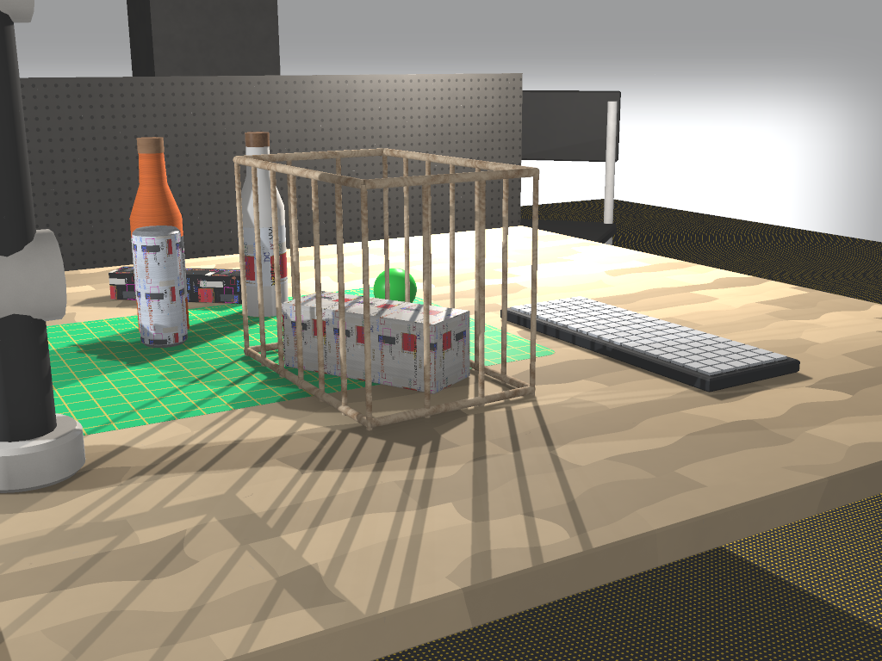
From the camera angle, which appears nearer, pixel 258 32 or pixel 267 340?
pixel 267 340

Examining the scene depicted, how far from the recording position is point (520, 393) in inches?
38.55

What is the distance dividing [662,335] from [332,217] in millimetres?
864

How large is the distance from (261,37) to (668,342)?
275.5 cm

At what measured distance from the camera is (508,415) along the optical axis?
0.936m

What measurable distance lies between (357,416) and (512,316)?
1.333 feet

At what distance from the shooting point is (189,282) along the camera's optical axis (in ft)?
4.549

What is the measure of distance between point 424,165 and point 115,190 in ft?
1.887

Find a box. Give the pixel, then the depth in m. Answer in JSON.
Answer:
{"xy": [387, 341], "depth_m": 1.012}

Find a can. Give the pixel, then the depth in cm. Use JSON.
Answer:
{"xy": [160, 286], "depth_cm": 114.6}

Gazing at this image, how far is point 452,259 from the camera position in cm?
107.9

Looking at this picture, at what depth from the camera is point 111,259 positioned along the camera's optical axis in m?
1.667

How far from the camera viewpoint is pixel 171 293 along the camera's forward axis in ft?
3.785

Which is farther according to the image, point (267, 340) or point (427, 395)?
point (267, 340)

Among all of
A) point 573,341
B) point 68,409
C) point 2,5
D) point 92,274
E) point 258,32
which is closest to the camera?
point 2,5

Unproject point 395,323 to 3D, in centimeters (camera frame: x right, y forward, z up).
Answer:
(-4.4, 100.2, 0.7)

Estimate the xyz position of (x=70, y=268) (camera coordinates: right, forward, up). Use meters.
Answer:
(-0.595, 1.636, 0.100)

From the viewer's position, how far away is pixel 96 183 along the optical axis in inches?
64.17

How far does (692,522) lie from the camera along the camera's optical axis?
2.360 feet
